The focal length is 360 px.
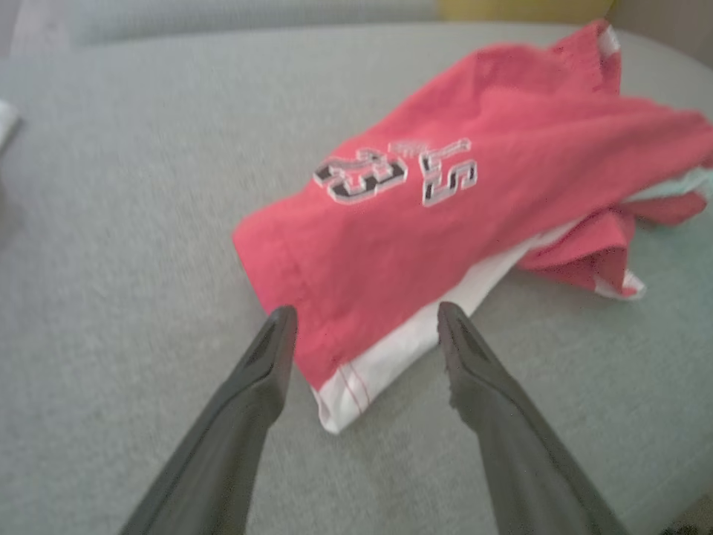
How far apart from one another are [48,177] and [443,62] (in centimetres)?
31.1

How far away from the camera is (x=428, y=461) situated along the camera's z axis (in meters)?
0.146

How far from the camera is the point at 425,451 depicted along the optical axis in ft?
0.482

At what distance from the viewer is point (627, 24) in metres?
0.666

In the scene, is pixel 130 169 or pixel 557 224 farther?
pixel 130 169

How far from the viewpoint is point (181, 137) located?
0.227 m

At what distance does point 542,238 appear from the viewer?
17.4 centimetres

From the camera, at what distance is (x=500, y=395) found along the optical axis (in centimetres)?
7.1

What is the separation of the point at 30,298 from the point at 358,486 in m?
0.161

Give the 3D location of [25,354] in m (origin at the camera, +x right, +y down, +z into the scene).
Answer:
(-0.133, 0.035, 0.142)

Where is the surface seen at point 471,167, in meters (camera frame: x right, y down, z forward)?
(0.046, -0.040, 0.146)

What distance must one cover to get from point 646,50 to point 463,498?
59.9 cm

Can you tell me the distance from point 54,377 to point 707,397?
320 millimetres

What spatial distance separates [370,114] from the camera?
262 mm

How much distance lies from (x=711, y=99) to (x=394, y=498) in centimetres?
54.4

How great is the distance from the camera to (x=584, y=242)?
0.557ft

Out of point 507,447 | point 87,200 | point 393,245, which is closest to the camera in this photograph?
point 507,447

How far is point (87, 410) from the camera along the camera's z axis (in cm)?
13.5

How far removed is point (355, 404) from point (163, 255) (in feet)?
0.383

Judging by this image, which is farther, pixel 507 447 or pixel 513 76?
pixel 513 76

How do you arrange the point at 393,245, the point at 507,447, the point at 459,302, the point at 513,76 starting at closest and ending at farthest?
1. the point at 507,447
2. the point at 393,245
3. the point at 459,302
4. the point at 513,76

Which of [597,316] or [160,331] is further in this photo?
[597,316]

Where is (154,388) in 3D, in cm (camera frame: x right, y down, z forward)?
(-8.0, 4.8, 14.2)
